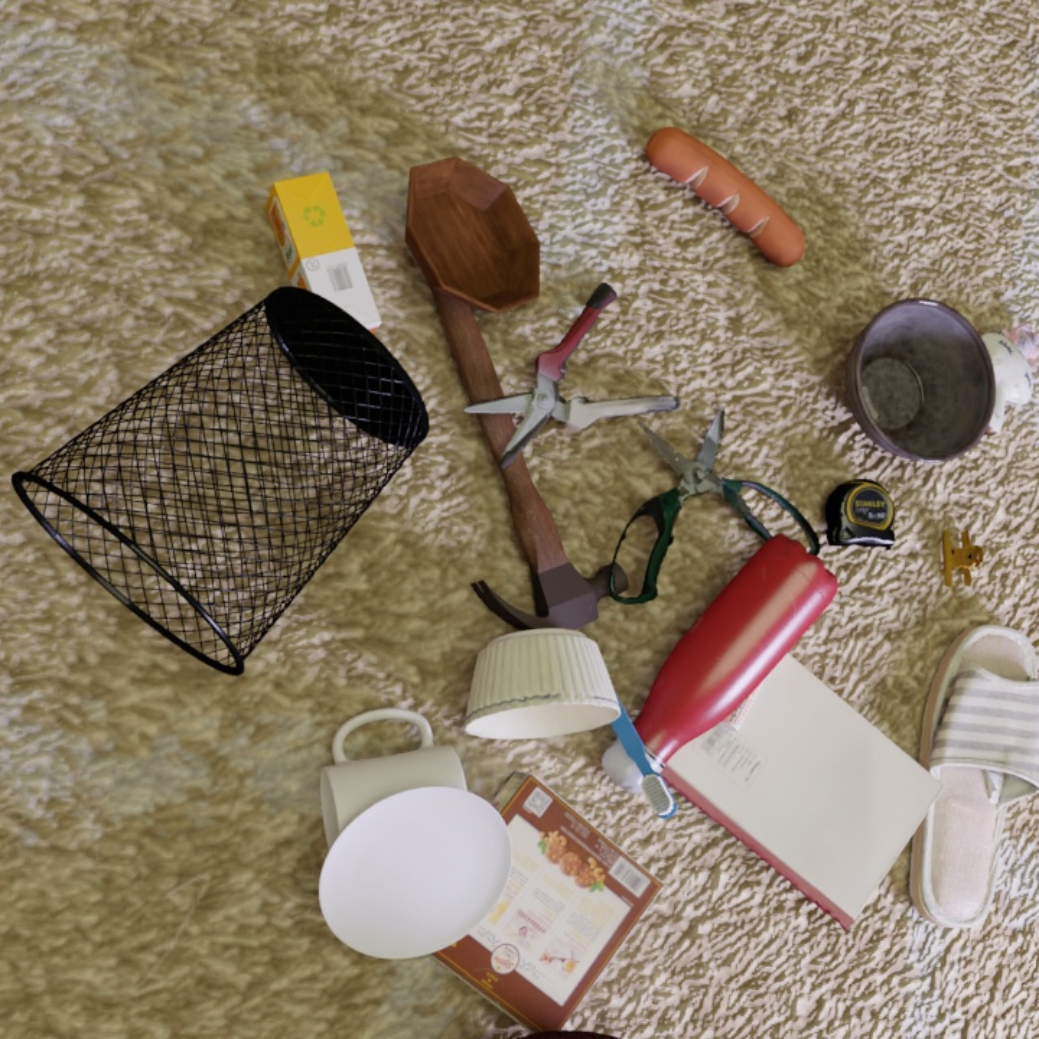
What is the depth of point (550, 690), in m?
0.960
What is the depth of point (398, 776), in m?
0.920
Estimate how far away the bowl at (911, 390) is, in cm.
117.5
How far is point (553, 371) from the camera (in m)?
1.052
